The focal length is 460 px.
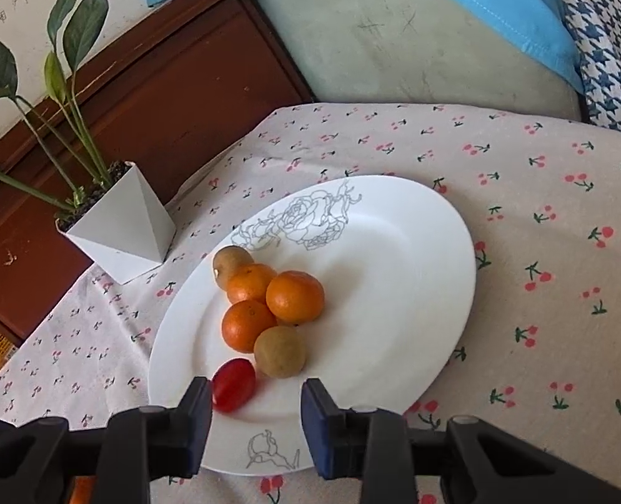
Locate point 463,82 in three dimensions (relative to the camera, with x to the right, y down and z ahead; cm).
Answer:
(13.2, -14.4, 36.2)

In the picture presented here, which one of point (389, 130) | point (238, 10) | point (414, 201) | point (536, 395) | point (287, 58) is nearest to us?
point (536, 395)

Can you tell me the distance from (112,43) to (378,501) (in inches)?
17.61

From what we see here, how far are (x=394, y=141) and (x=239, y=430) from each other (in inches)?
9.29

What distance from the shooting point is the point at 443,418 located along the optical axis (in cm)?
18.2

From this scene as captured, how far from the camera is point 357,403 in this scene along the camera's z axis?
0.634ft

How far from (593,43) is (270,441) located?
1.282 feet

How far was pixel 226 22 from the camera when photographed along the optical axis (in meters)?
0.46

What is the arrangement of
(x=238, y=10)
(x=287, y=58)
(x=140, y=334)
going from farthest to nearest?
(x=287, y=58) → (x=238, y=10) → (x=140, y=334)

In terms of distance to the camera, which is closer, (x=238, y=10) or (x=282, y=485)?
(x=282, y=485)

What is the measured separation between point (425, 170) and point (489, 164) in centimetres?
4.5

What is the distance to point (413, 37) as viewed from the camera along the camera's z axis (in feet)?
1.20

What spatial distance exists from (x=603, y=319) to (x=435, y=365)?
0.08 metres

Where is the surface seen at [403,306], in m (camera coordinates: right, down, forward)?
(0.046, 0.026, 0.226)

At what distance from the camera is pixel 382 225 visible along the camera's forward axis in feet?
0.90

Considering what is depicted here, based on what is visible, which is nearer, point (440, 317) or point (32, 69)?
point (440, 317)

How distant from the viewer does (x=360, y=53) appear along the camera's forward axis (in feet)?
1.43

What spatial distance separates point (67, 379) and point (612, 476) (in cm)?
38.0

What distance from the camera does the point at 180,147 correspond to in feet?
1.57

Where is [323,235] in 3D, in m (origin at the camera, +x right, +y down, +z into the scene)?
(0.009, -0.011, 0.299)

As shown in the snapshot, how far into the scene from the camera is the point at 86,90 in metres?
0.38

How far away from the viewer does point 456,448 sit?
0.256 ft

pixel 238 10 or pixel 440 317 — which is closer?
pixel 440 317
